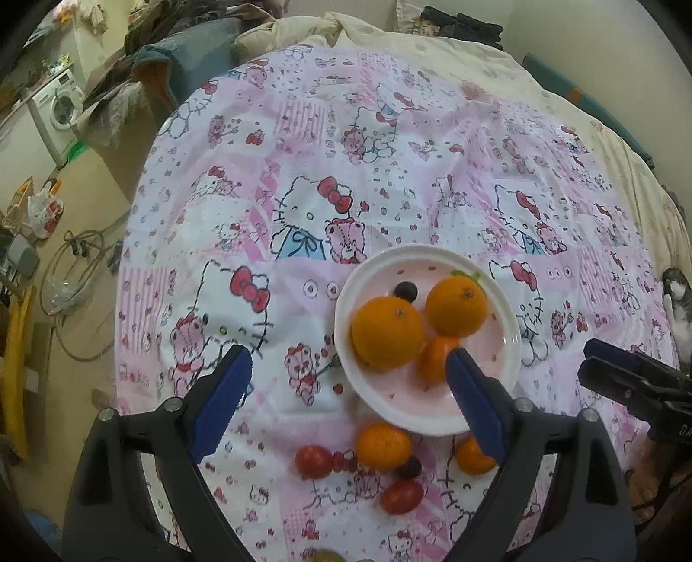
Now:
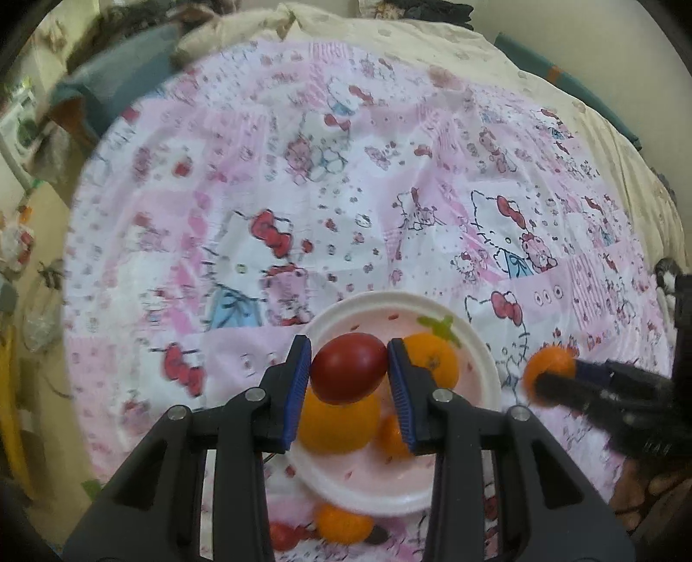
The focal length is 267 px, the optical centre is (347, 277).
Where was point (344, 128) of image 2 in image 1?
[392, 124]
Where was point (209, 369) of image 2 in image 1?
[274, 290]
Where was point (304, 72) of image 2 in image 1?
[355, 76]
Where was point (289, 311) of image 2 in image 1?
[348, 253]
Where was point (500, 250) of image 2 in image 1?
[518, 231]
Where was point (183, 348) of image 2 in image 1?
[251, 271]
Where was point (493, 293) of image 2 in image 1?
[512, 261]
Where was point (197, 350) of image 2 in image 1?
[264, 275]
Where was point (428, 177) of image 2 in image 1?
[460, 170]
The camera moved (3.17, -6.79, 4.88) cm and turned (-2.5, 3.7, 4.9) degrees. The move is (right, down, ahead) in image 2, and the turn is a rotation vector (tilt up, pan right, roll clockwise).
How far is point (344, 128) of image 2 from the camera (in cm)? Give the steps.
Match in image 1: (392, 124)
Lens distortion: too large to triangulate
Estimated depth ≈ 33.7 cm
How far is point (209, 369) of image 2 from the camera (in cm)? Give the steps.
Match in image 1: (274, 290)
Lens distortion: too large to triangulate
Estimated depth ≈ 18.8 cm
